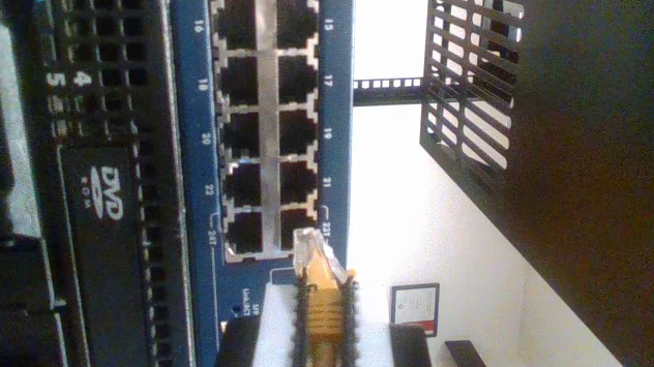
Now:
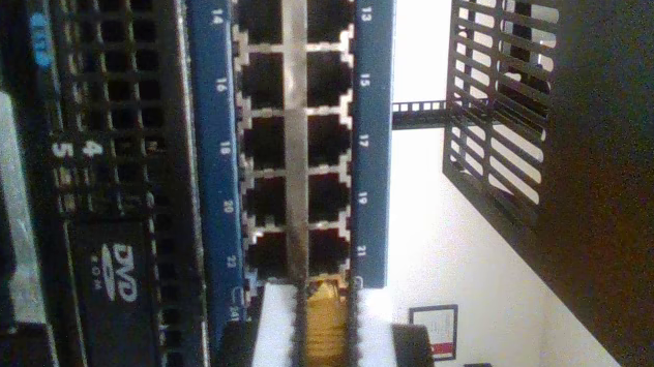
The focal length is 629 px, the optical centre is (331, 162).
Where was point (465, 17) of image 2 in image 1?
out of view
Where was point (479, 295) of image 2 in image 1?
[460, 274]
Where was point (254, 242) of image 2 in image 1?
[230, 172]
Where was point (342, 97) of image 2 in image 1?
[308, 40]
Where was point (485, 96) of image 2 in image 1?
[460, 68]
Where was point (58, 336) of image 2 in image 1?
[51, 250]
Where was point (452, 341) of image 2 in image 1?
[433, 319]
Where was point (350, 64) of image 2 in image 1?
[316, 10]
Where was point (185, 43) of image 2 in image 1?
out of view
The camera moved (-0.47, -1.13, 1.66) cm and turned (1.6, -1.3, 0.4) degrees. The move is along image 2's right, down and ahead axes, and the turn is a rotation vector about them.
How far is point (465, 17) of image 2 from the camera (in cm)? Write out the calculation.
Same point in image 1: out of view, so can't triangulate
Estimated depth ≈ 53.4 cm
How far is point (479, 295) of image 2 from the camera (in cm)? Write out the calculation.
Same point in image 1: (460, 274)
Lens distortion: small
Without the rotation = (460, 274) rotated by (-1.6, 1.3, -0.4) degrees = (477, 292)
Parallax in y = 292 - 295 = -3 px, too small to triangulate
Estimated depth ≈ 297.6 cm
